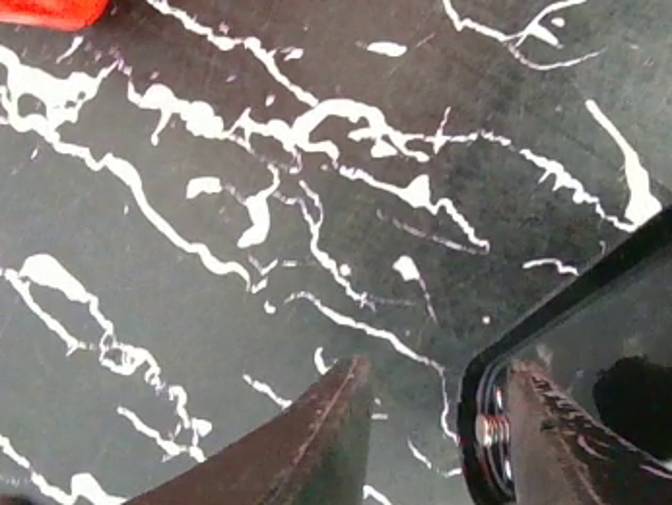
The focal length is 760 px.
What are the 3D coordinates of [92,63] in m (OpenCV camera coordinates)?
(-0.074, -0.058, 0.248)

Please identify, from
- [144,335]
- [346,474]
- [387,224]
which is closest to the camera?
[346,474]

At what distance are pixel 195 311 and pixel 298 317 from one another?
1.37 inches

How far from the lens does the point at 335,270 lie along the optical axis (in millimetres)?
217

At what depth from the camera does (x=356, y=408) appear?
13.4cm

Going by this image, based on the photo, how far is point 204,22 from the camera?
0.755 feet

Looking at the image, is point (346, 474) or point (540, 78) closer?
point (346, 474)

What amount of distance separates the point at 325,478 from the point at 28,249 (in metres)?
0.19

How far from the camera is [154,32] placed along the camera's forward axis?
0.24 meters

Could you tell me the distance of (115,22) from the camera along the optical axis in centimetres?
24.3

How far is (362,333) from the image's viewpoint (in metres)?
0.21

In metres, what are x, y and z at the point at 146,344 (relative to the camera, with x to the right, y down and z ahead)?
(-0.058, 0.029, 0.246)

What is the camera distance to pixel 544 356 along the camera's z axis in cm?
14.3

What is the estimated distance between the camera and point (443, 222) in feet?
0.67

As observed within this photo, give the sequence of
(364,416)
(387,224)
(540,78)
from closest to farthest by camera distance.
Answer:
(364,416), (540,78), (387,224)

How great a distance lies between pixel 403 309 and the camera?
8.23 inches

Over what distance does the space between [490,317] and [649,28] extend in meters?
0.08

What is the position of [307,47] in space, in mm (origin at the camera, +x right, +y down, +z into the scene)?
(-7, -57, 217)

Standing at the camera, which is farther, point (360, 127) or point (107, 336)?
point (107, 336)

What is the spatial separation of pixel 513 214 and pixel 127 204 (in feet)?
0.40

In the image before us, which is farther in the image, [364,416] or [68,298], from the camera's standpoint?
[68,298]

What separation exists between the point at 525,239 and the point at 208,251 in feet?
0.31

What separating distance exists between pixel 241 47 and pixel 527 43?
8.3 cm
